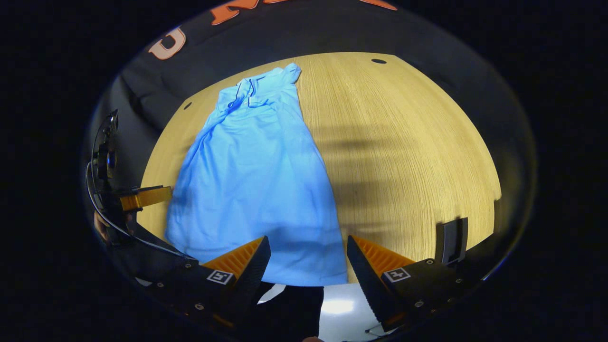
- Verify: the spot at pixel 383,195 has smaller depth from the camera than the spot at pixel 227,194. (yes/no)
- yes
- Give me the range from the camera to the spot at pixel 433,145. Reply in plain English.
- In this image, the depth of the spot at pixel 433,145 is roughly 17.0 cm.
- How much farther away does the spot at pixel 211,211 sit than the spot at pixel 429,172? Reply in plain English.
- From the camera, the spot at pixel 211,211 is more distant than the spot at pixel 429,172 by 3.9 cm.
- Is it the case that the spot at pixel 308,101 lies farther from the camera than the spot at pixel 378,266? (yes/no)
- yes
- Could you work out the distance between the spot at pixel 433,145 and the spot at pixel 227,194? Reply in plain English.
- The vector from the spot at pixel 433,145 to the spot at pixel 227,194 has a length of 32.6 cm.
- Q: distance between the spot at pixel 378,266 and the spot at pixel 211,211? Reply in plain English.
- The real-world distance between the spot at pixel 378,266 and the spot at pixel 211,211 is approximately 22.7 cm.
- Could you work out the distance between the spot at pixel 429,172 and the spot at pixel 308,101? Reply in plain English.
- A straight line from the spot at pixel 429,172 to the spot at pixel 308,101 would be 25.0 cm long.
